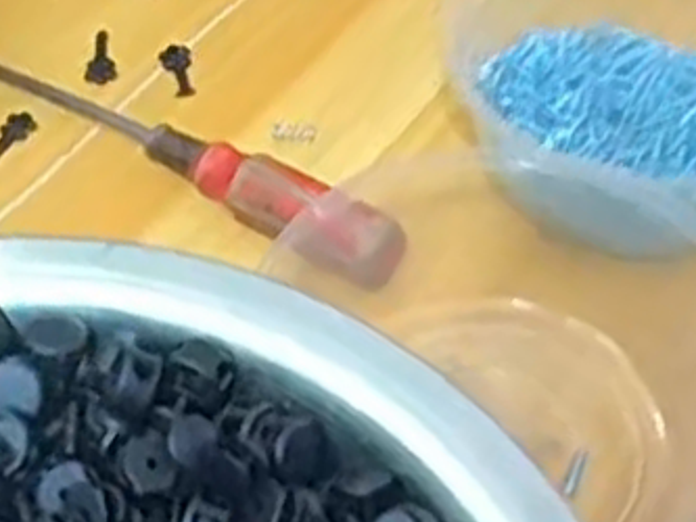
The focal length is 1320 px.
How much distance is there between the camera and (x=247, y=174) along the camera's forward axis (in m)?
0.457

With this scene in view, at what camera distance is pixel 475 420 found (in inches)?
12.10

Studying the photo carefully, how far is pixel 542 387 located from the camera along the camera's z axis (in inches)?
16.77

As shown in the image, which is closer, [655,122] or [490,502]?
[490,502]

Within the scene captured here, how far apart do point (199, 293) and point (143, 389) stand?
0.033 metres

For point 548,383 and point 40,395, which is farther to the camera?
point 548,383

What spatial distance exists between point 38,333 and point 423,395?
0.336 feet

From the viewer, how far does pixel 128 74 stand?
0.527 m

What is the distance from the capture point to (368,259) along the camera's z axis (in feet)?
1.439

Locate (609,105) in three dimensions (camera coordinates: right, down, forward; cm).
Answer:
(9.5, -5.7, 49.8)

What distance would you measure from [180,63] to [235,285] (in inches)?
8.83

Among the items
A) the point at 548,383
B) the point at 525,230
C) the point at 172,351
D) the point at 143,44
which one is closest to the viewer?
the point at 172,351

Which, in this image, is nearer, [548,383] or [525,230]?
[548,383]

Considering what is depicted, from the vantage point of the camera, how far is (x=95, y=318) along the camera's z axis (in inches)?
13.34

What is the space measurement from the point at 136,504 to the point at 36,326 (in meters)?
0.064

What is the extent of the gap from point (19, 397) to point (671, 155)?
263 mm

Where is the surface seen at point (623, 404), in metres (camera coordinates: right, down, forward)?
(0.084, 0.044, 0.419)

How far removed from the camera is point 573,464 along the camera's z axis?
0.403 meters

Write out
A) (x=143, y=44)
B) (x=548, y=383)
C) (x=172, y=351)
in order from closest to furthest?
(x=172, y=351) < (x=548, y=383) < (x=143, y=44)

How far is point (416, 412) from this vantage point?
31.3 cm

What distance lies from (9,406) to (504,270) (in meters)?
0.210

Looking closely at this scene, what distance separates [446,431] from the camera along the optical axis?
0.308 meters

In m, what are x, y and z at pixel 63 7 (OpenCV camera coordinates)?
(-0.122, -0.110, 0.561)
